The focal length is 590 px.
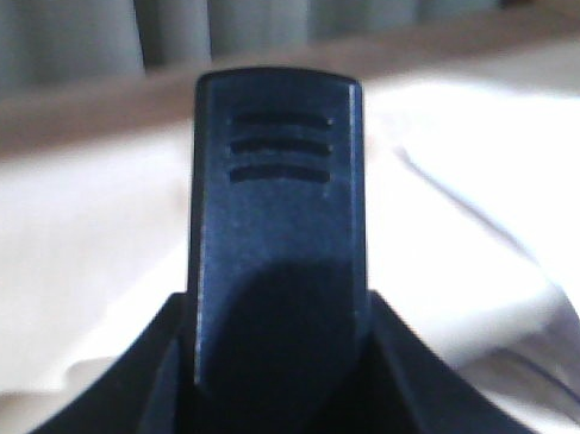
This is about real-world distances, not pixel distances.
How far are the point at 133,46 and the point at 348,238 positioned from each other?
42.6 cm

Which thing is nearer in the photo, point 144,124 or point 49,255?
point 49,255

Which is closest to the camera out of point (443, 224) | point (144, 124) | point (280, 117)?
point (280, 117)

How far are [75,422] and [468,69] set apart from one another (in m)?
0.45

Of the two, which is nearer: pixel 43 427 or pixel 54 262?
pixel 43 427

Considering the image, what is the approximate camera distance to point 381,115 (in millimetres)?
400

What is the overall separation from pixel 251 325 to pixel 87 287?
0.20 meters

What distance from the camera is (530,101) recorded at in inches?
16.64

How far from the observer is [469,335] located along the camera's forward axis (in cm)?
25.6

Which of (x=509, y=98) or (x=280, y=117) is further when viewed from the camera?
(x=509, y=98)

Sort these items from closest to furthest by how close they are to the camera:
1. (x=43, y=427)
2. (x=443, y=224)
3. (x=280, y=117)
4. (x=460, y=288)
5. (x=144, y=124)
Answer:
(x=43, y=427)
(x=280, y=117)
(x=460, y=288)
(x=443, y=224)
(x=144, y=124)

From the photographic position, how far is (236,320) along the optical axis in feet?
0.29

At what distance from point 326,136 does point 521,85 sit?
388 millimetres

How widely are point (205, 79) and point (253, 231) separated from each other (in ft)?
0.10

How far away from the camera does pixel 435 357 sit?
0.292 ft

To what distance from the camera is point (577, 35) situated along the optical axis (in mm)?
532

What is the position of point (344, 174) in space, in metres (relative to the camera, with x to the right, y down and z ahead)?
(0.010, -0.008, 0.105)

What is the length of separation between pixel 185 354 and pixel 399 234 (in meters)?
0.22

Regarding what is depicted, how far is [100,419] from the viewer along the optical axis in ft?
0.24

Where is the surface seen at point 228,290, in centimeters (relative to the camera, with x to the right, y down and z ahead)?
(-1.0, 1.1, 9.2)

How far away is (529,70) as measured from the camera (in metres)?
0.47

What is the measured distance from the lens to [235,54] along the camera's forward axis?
1.714 feet

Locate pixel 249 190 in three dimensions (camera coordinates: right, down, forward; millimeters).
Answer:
(-7, -5, 101)
